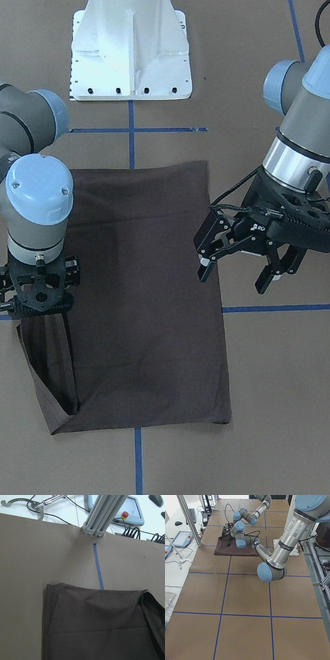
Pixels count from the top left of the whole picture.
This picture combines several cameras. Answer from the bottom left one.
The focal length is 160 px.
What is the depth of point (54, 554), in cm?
41.8
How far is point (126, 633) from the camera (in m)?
0.372
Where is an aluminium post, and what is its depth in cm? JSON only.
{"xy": [98, 515], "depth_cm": 43.4}
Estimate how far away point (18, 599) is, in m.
0.330
